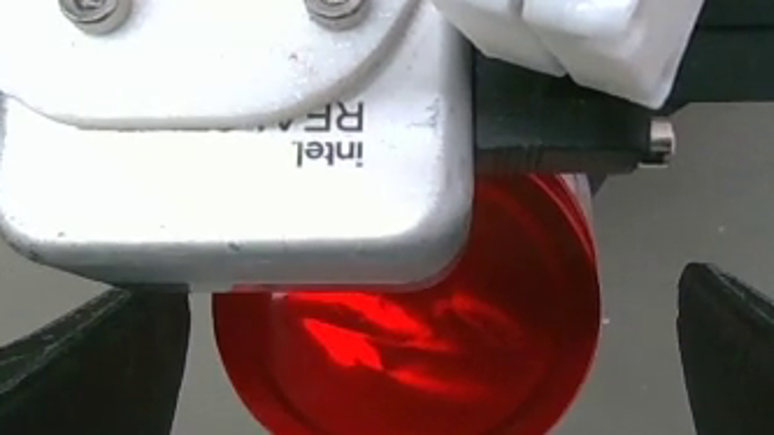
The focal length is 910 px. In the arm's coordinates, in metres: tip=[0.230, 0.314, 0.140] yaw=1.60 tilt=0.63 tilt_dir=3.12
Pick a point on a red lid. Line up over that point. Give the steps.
Red lid: at (421, 387)
Spot straight below the gripper: (432, 291)
Offset right in the image ≈ -0.001 m
Offset up in the image ≈ -0.015 m
Image right, in the arm's axes = (cos(yaw), sin(yaw)) = (cos(1.60), sin(1.60)) = (-0.029, 1.000)
Image up, in the arm's axes = (-sin(yaw), cos(yaw)) = (-1.000, -0.029)
Move = offset right * image right + offset up * image up = -0.001 * (-0.029, 1.000) + (-0.015) * (-1.000, -0.029) = (0.015, -0.001) m
Goal = tip + move = (0.230, 0.314) + (0.015, -0.001) = (0.245, 0.313) m
Distance to move = sqrt(0.015^2 + (-0.001)^2) = 0.015 m
Lined up before the move (within 0.02 m)? 0.015 < 0.02, so yes
